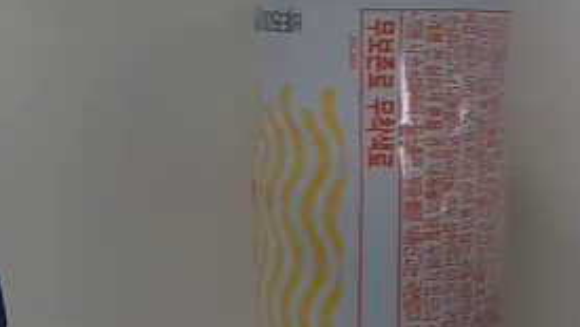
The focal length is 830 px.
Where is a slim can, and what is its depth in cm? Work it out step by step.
Location: (372, 319)
Edge pixels: (256, 316), (503, 316)
Apparent size = 503 − 256 = 247 px
True size ≈ 4.8 cm
Depth = focal length × true size ÷ apparent size = 830 × 4.8 ÷ 247 = 16.1 cm
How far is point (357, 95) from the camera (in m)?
0.15
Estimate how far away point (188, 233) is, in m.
0.21
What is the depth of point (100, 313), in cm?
21.1
